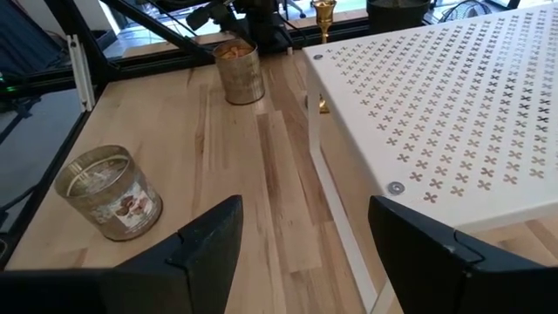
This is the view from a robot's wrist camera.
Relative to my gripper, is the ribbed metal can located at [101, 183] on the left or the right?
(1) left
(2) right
1
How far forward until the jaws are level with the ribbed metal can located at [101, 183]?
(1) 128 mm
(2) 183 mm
2
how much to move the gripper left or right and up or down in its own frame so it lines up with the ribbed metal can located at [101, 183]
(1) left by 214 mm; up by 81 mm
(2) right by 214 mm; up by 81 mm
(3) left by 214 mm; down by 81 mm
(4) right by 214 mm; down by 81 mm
3
